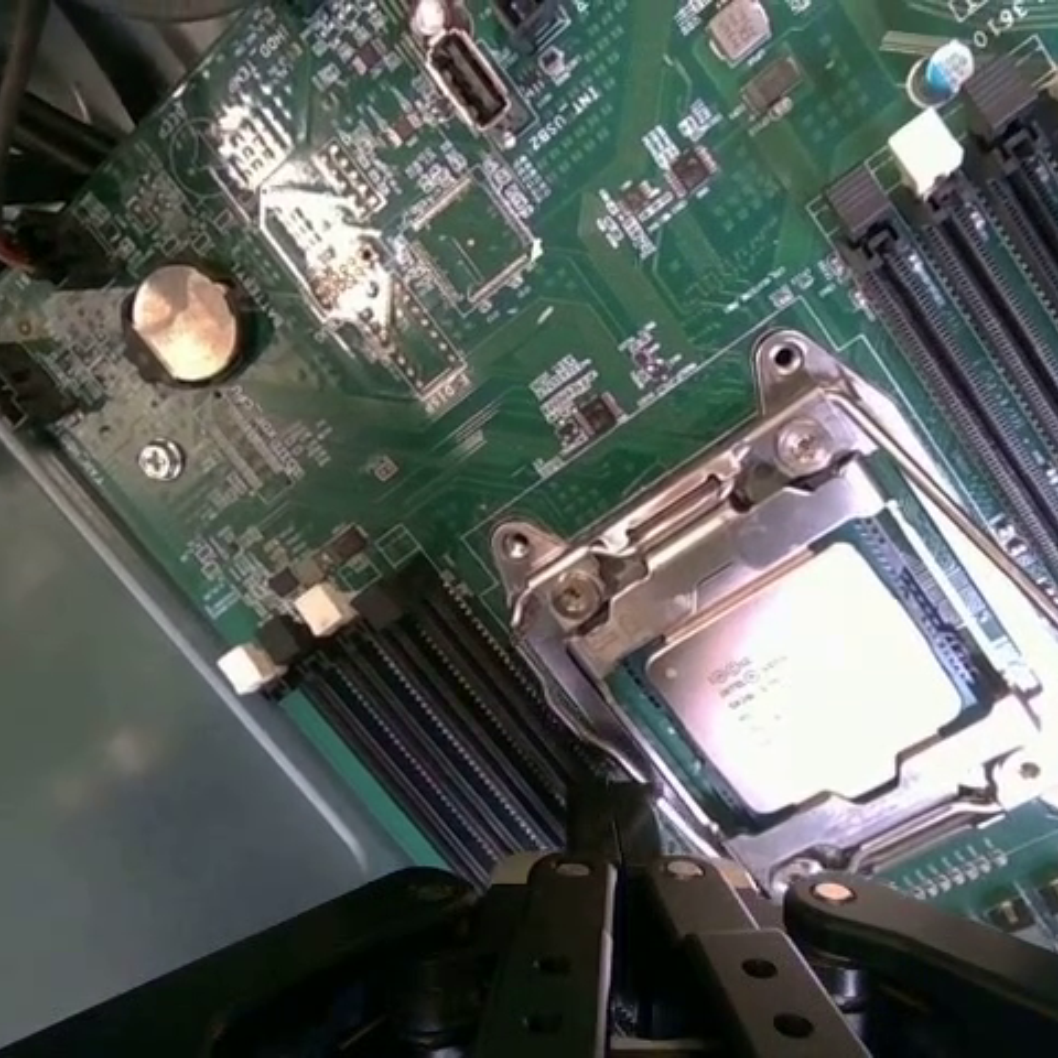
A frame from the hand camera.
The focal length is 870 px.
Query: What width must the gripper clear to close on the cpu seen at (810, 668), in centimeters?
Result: Around 4.2 cm, I'd say.
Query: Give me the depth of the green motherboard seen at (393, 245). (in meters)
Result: It's 0.145 m away.
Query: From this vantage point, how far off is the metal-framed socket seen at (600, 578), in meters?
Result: The metal-framed socket seen at (600, 578) sits about 0.152 m away.
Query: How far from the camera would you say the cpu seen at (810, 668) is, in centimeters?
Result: 14.8 cm or so.
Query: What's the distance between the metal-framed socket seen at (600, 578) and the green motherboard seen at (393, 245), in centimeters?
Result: It's about 6.7 cm.
